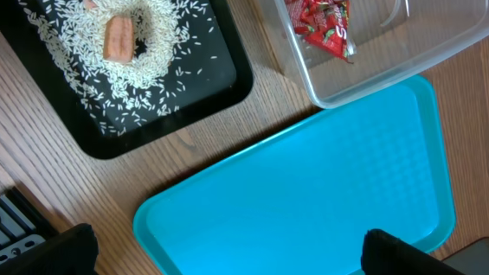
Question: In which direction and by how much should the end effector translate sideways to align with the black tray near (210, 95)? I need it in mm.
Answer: Close to 22mm left.

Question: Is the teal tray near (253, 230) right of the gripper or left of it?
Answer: right

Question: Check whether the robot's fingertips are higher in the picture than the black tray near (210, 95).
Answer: No.

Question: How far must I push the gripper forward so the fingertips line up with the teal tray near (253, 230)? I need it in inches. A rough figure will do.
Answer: About 9in, forward only.

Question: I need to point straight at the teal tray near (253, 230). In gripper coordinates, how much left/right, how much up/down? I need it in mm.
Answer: You'd move 31mm right and 212mm down.

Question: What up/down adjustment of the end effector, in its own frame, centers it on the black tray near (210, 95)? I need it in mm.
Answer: It's 22mm down.

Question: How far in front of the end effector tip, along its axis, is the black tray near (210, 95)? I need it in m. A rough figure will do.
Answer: The black tray near (210, 95) is 0.23m ahead.

